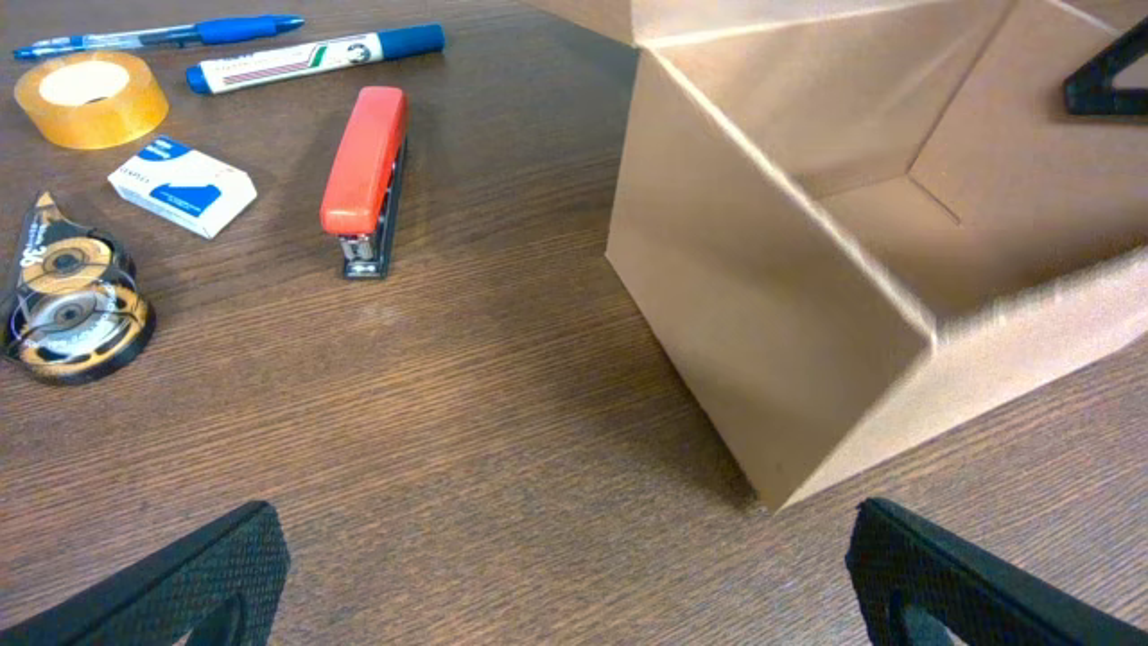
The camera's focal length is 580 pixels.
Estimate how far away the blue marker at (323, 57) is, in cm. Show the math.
Physical size: about 13.7 cm
Opposite edges: (189, 81), (443, 36)
Size in the image = sqrt((443 - 189)^2 + (81 - 36)^2) = 258 px
Distance from the camera = focal length * physical size / size in the image = 580 * 13.7 / 258 = 30.8 cm
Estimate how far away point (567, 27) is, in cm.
38.0
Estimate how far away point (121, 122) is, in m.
0.28
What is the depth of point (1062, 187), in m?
0.25
